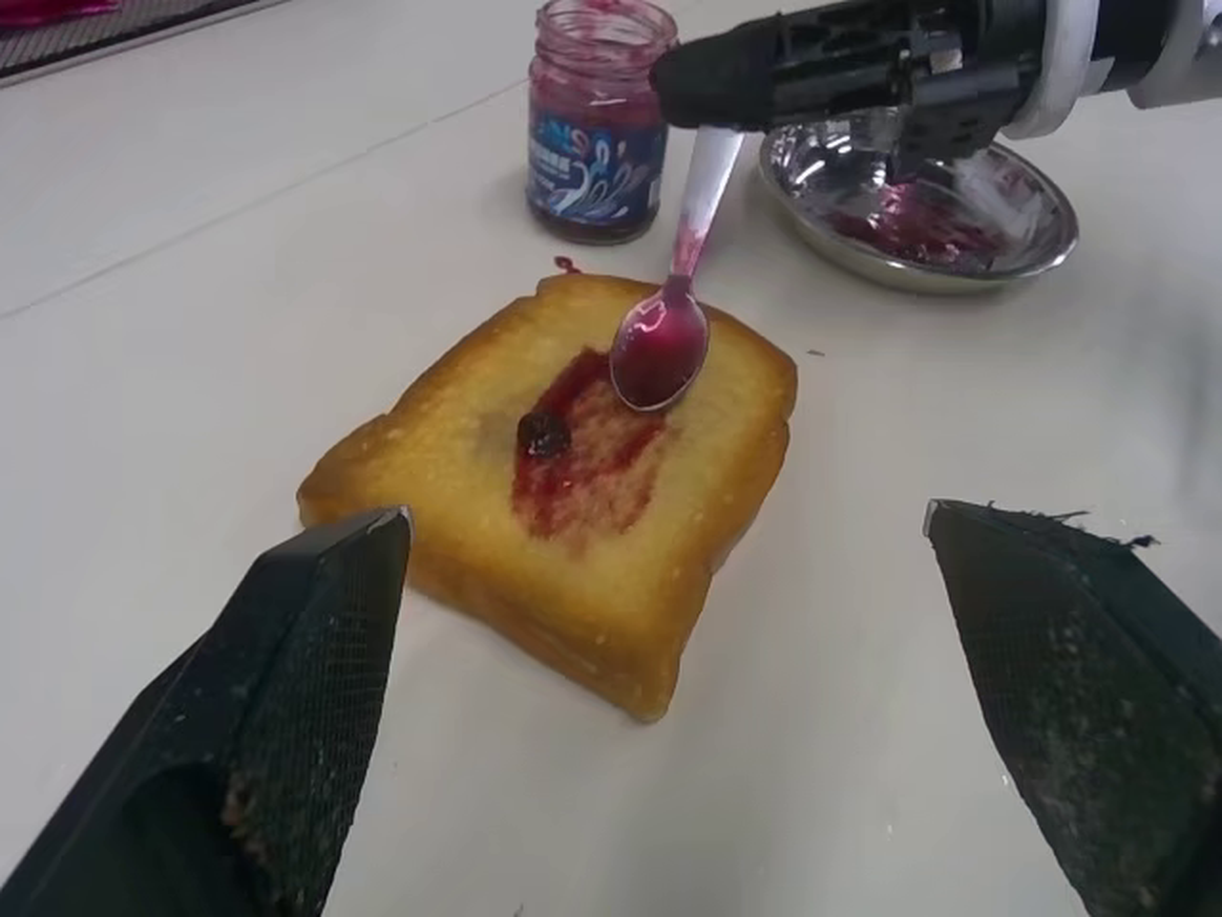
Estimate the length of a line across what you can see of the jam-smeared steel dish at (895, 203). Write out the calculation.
Real size ≈ 13.2 cm
Opposite edges: (760, 170), (1072, 247)
Size in pixels = √((1072 − 760)² + (247 − 170)²) = 321 px
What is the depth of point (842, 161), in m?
0.36
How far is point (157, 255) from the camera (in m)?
0.28
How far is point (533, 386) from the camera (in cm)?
23.1
